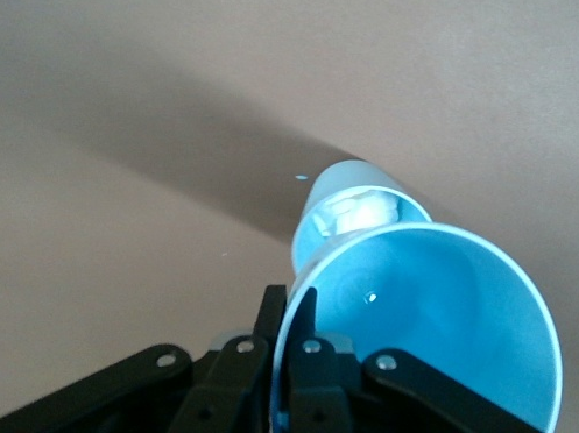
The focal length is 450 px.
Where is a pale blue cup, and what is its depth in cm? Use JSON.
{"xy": [419, 286], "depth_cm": 19.9}
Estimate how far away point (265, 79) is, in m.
0.290
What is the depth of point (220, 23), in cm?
28.0
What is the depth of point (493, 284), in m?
0.148
